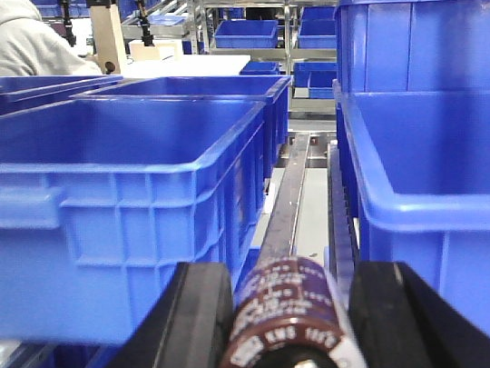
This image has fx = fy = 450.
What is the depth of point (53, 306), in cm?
36.6
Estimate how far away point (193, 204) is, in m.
0.34
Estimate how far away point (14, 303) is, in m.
0.37
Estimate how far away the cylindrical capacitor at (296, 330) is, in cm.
9.4
